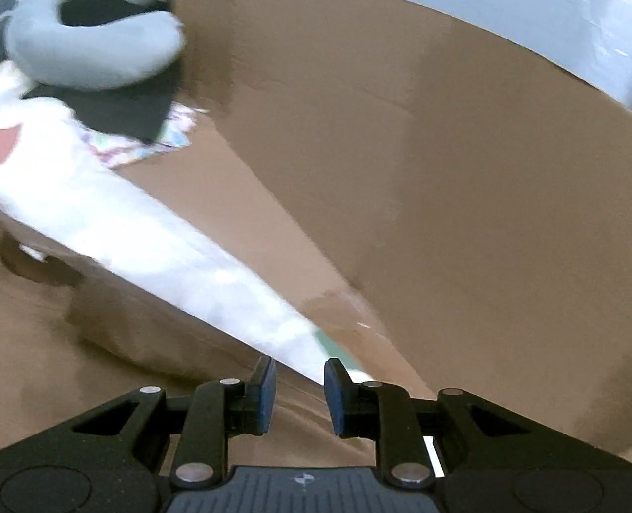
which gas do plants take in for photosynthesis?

carbon dioxide

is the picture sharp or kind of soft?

it's a bit soft and grainy, especially toward the back.

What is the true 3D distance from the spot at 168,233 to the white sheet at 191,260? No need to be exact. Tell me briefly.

They're about 4 cm apart.

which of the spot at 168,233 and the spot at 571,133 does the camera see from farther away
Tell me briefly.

The spot at 168,233 is further away.

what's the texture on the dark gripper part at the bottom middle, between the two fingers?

fine parallel ridges

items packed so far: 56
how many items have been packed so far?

56 items

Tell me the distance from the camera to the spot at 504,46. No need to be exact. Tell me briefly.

The camera is 14 cm from the spot at 504,46.

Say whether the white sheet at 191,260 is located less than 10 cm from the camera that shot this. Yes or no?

No

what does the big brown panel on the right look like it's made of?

cardboard

